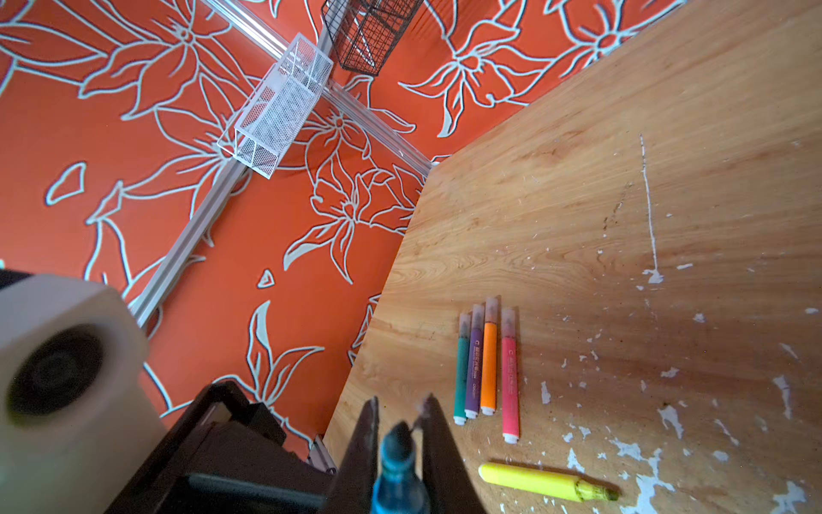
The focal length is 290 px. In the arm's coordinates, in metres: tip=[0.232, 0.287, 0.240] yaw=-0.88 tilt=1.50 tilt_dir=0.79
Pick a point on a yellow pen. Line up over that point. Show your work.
Yellow pen: pixel (533, 481)
Spot straight below the gripper: below the picture
Offset right in the picture ≈ -0.093 m
Offset up in the picture ≈ 0.051 m
Picture right, in the arm's axes = (cos(yaw), sin(yaw)) = (cos(-0.88), sin(-0.88)) = (0.637, -0.771)
Picture up, in the arm's axes = (-sin(yaw), cos(yaw)) = (0.771, 0.637)
Move = offset right × picture right + offset up × picture up = -0.093 × (0.637, -0.771) + 0.051 × (0.771, 0.637) = (-0.020, 0.104) m
Goal = tip + move = (0.232, 0.287) + (-0.020, 0.104) = (0.212, 0.391) m
Length of the move = √((-0.020)² + 0.104²) = 0.106 m
Lined up to begin with (within 0.02 m)? 0.106 ≥ 0.02, so no
